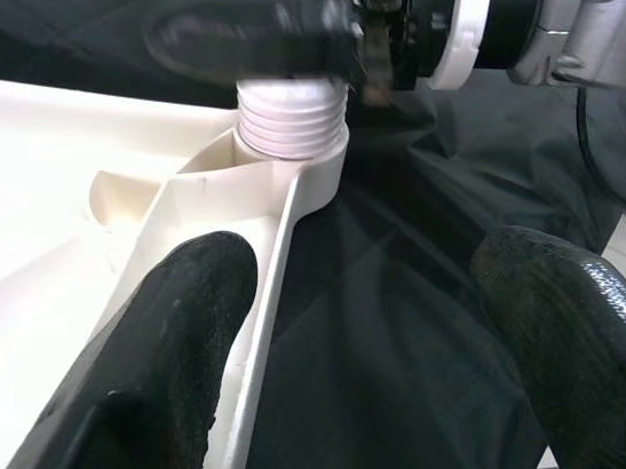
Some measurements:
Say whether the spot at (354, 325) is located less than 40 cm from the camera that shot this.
yep
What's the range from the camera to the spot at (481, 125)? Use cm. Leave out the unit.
26.7
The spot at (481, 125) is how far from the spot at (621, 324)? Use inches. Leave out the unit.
8.9
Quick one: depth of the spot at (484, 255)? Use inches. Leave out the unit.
3.9
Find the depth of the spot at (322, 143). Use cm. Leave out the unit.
19.1
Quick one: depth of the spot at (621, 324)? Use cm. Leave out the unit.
6.2
